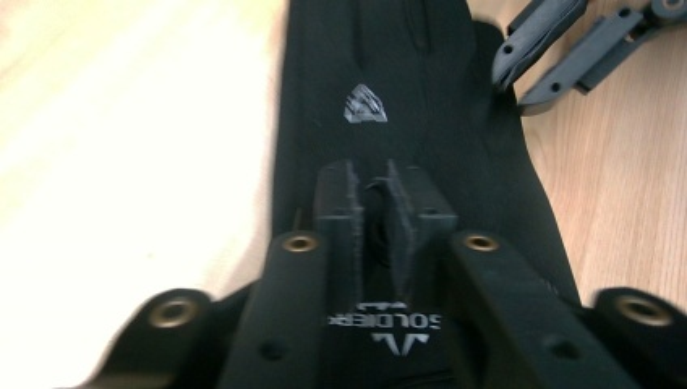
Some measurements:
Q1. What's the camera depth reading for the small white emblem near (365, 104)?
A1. ~0.165 m

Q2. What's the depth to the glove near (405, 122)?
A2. ~0.163 m

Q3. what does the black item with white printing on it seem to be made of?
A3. fabric

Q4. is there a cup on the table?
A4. no, there isn't one

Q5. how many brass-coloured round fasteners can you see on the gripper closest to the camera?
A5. four

